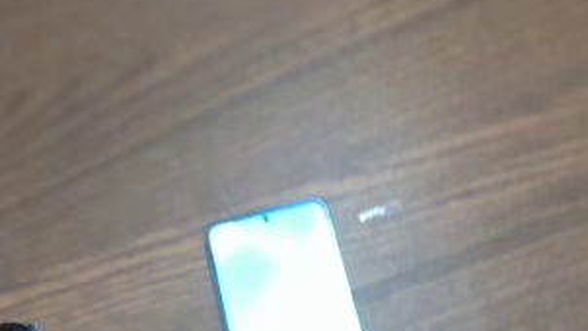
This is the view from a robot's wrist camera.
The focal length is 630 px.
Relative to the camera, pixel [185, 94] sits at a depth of 42.3 cm.
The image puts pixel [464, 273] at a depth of 39.1 cm.
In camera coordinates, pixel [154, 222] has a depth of 39.5 cm.
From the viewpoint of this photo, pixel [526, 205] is 40.6 cm away.
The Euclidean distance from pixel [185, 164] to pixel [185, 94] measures 4.9 cm.
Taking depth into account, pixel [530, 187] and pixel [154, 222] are 24.2 cm apart.
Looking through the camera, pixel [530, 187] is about 41.0 cm away.
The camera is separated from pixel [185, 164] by 40.8 cm.
